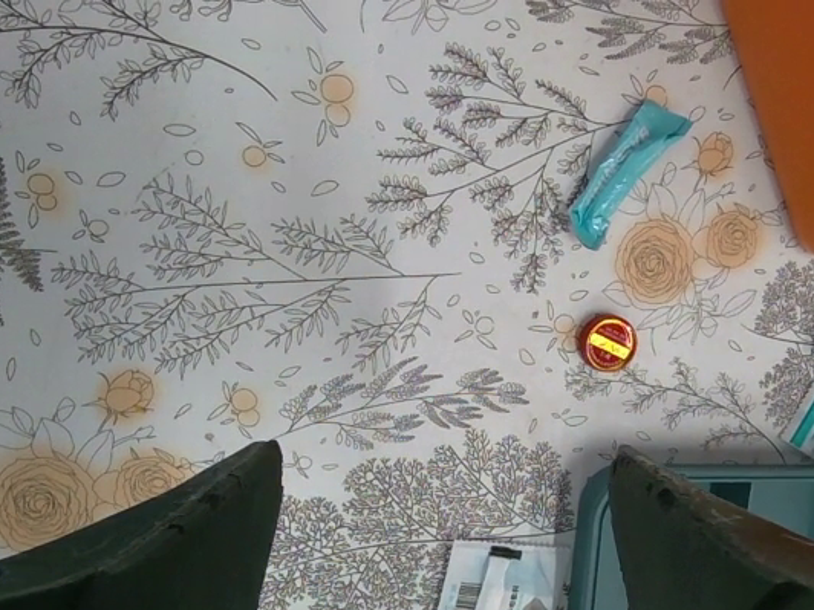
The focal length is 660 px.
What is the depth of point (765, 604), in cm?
7.4
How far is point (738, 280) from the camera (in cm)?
31.2
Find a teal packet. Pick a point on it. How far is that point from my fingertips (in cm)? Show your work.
Where the fingertips would meet: pixel (440, 457), depth ≈ 14.9 cm
Teal packet: pixel (655, 126), depth ≈ 28.6 cm
Ahead = object depth - fingertip depth = 28.6 - 14.9 = 13.7 cm
Right of the fingertips ≈ 9.2 cm
Down from the fingertips ≈ -12.7 cm
Total distance = sqrt(ahead^2 + right^2 + down^2) = sqrt(13.7^2 + 9.2^2 + (-12.7)^2) = 20.8 cm
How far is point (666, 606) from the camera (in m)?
0.107
